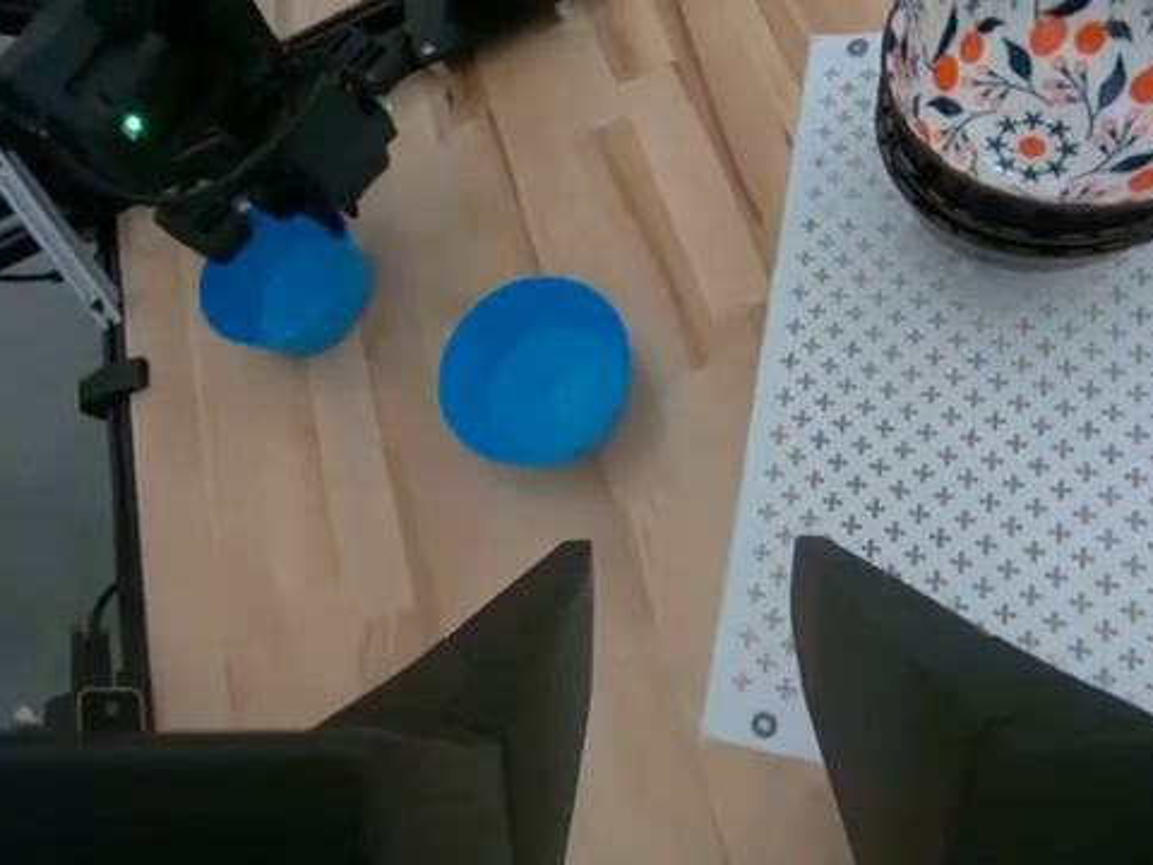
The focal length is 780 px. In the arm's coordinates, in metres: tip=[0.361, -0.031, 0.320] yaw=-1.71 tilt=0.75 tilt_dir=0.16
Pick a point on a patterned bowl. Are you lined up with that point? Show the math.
Patterned bowl: at (1098, 106)
Going straight down, the gripper lands at: (811, 679)
Offset right in the image ≈ 0.127 m
Offset up in the image ≈ 0.191 m
Image right, in the arm's axes = (cos(yaw), sin(yaw)) = (cos(-1.71), sin(-1.71)) = (-0.139, -0.990)
Image up, in the arm's axes = (-sin(yaw), cos(yaw)) = (0.990, -0.139)
Move = offset right × image right + offset up × image up = 0.127 × (-0.139, -0.990) + 0.191 × (0.990, -0.139) = (0.171, -0.152) m
New position = tip + move = (0.361, -0.031) + (0.171, -0.152) = (0.532, -0.183) m
Distance to move = √(0.171² + (-0.152)²) = 0.229 m
Lined up (within 0.02 m)? 0.229 ≥ 0.02, so no
